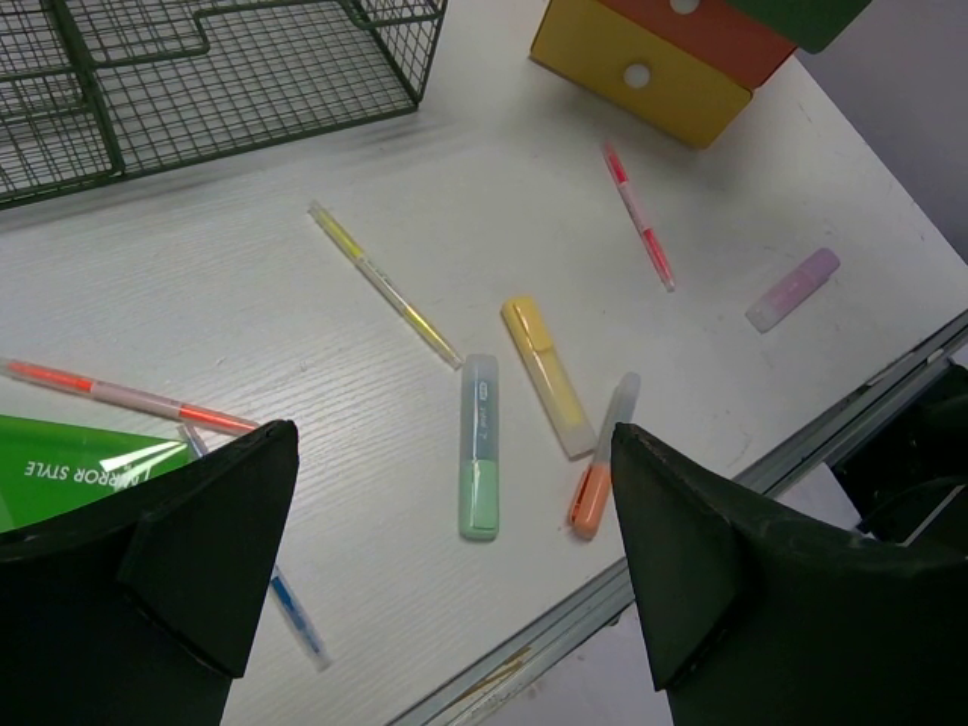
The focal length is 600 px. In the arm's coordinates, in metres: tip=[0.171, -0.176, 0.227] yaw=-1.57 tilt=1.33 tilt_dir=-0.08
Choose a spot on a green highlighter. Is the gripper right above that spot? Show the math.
Green highlighter: pixel (478, 518)
Where the gripper would land: (348, 551)
Gap right in the picture ≈ 0.073 m
Gap up in the picture ≈ 0.021 m
Picture right, in the arm's axes = (cos(yaw), sin(yaw)) = (cos(-1.57), sin(-1.57)) = (0.001, -1.000)
Picture up, in the arm's axes = (-sin(yaw), cos(yaw)) = (1.000, 0.001)
Move = gap right * picture right + gap up * picture up = 0.073 * (0.001, -1.000) + 0.021 * (1.000, 0.001) = (0.021, -0.073) m
Target = tip + move = (0.171, -0.176) + (0.021, -0.073) = (0.192, -0.249) m
Length of the move = sqrt(0.021^2 + (-0.073)^2) = 0.076 m
Lined up (within 0.02 m)? 0.076 >= 0.02, so no
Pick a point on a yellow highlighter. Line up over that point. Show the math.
Yellow highlighter: pixel (533, 339)
Where the gripper would land: (348, 551)
Gap right in the picture ≈ 0.109 m
Gap up in the picture ≈ 0.143 m
Picture right, in the arm's axes = (cos(yaw), sin(yaw)) = (cos(-1.57), sin(-1.57)) = (0.001, -1.000)
Picture up, in the arm's axes = (-sin(yaw), cos(yaw)) = (1.000, 0.001)
Move = gap right * picture right + gap up * picture up = 0.109 * (0.001, -1.000) + 0.143 * (1.000, 0.001) = (0.143, -0.109) m
Target = tip + move = (0.171, -0.176) + (0.143, -0.109) = (0.314, -0.285) m
Length of the move = sqrt(0.143^2 + (-0.109)^2) = 0.180 m
Lined up before moving (within 0.02 m)? 0.180 >= 0.02, so no
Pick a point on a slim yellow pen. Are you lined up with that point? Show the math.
Slim yellow pen: pixel (318, 212)
Where the gripper would land: (348, 551)
Gap right in the picture ≈ -0.044 m
Gap up in the picture ≈ 0.223 m
Picture right, in the arm's axes = (cos(yaw), sin(yaw)) = (cos(-1.57), sin(-1.57)) = (0.001, -1.000)
Picture up, in the arm's axes = (-sin(yaw), cos(yaw)) = (1.000, 0.001)
Move = gap right * picture right + gap up * picture up = -0.044 * (0.001, -1.000) + 0.223 * (1.000, 0.001) = (0.223, 0.044) m
Target = tip + move = (0.171, -0.176) + (0.223, 0.044) = (0.394, -0.132) m
Length of the move = sqrt(0.223^2 + 0.044^2) = 0.227 m
Lined up (within 0.02 m)? 0.227 >= 0.02, so no
